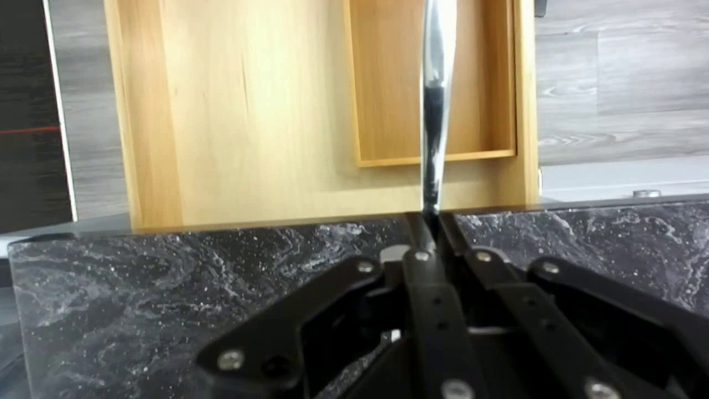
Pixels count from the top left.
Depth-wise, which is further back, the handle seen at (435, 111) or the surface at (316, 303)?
The handle seen at (435, 111).

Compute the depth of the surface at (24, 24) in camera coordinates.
1153 mm.

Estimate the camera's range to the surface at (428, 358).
76 mm.

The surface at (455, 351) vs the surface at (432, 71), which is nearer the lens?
The surface at (455, 351).

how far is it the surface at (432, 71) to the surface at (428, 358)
104 mm.

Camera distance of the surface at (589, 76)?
1126 mm.

